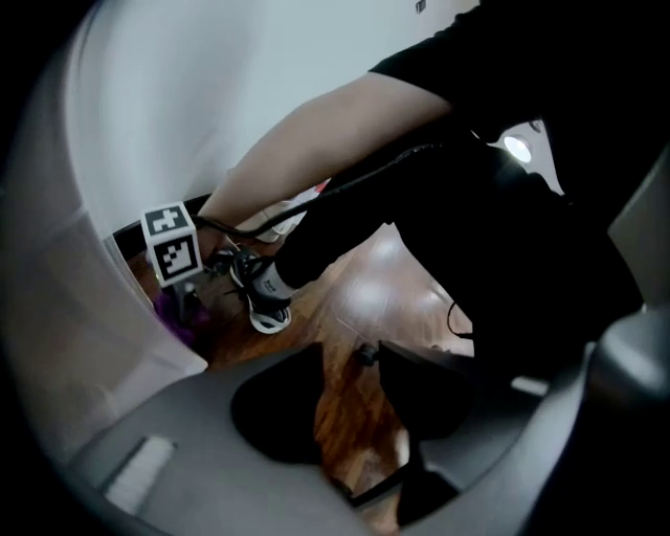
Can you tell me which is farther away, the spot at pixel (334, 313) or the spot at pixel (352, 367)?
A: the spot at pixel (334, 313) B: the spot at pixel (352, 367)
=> A
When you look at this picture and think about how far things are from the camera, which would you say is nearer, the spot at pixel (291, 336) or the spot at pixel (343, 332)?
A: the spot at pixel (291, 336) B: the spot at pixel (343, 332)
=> A
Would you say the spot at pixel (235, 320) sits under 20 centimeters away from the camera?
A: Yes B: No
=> B
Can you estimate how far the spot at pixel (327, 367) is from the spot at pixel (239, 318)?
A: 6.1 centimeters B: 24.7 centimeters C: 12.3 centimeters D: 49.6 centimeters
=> B
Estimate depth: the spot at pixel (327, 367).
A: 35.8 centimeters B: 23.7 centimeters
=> A
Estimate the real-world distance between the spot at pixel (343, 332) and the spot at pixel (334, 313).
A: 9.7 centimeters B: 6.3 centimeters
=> B
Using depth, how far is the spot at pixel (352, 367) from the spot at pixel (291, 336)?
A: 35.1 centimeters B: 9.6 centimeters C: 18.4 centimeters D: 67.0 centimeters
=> C
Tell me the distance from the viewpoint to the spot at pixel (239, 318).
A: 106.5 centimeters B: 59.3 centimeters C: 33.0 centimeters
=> C
